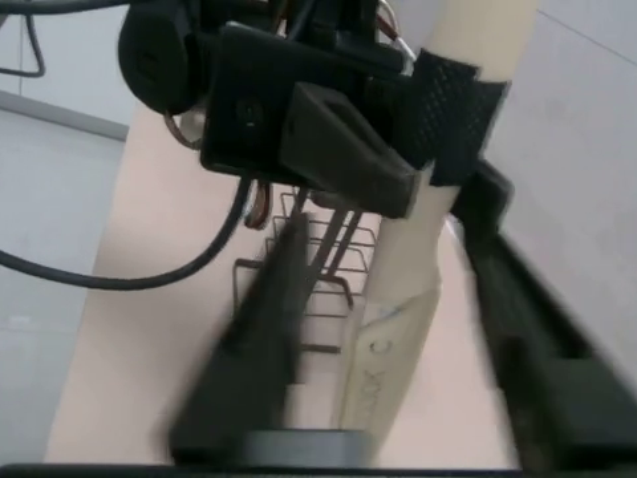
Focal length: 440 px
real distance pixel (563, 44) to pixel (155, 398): 31.6 inches
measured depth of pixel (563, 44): 27.8 inches
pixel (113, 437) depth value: 14.6 inches
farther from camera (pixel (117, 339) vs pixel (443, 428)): pixel (443, 428)
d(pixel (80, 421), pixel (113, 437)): 1.2 inches
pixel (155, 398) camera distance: 16.1 inches
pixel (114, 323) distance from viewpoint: 17.7 inches
